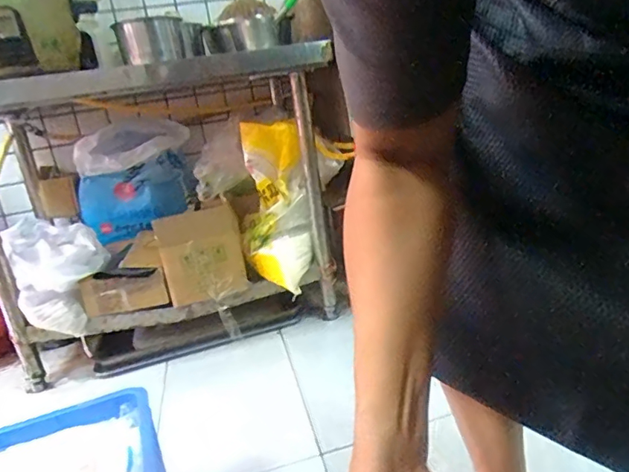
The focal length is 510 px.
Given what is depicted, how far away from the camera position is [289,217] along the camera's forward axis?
144.5cm

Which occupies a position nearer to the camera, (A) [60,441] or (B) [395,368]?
(B) [395,368]

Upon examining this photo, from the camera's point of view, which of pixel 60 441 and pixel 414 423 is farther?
pixel 60 441

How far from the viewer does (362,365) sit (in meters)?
0.365

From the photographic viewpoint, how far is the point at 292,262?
143.7cm

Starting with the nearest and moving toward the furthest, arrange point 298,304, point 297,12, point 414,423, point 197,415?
point 414,423, point 197,415, point 298,304, point 297,12

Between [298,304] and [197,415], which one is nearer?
[197,415]

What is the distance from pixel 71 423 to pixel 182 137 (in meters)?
1.048

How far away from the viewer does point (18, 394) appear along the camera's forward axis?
134.5cm

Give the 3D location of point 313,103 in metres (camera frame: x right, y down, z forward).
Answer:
(-0.001, -0.372, 1.409)

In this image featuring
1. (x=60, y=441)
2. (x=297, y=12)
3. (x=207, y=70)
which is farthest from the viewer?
(x=297, y=12)

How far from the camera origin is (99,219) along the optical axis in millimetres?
1576

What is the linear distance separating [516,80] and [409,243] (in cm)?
19.8

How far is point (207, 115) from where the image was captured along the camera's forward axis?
67.71 inches

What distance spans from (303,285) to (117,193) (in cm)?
63.1

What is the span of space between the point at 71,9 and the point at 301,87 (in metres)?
0.594

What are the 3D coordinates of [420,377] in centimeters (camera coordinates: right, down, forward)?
(7.5, 10.0, 35.6)

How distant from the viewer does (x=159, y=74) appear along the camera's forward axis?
1.271 metres

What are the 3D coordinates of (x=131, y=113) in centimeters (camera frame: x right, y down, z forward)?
(-57.5, -38.7, 162.2)

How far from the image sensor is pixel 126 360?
138.6cm

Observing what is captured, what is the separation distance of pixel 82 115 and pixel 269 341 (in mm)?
927

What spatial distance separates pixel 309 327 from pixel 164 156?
686 millimetres

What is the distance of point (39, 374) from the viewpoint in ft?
4.359
